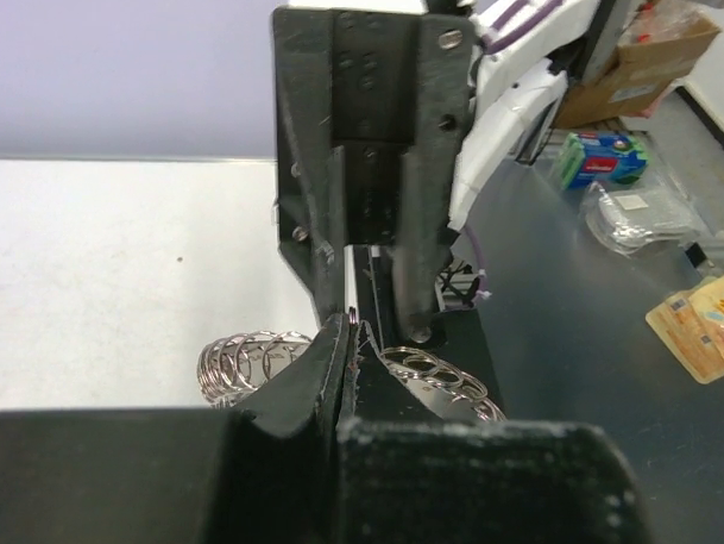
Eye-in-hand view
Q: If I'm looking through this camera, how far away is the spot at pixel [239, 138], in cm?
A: Roughly 78.0 cm.
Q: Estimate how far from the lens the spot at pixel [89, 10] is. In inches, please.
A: Its depth is about 23.6 in.
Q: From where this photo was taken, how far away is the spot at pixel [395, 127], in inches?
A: That's 7.9 in.
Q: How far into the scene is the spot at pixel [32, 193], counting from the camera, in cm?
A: It's roughly 67.2 cm from the lens.
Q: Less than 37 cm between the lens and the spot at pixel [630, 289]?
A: no
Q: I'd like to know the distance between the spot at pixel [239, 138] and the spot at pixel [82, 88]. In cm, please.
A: 23.3 cm or so.
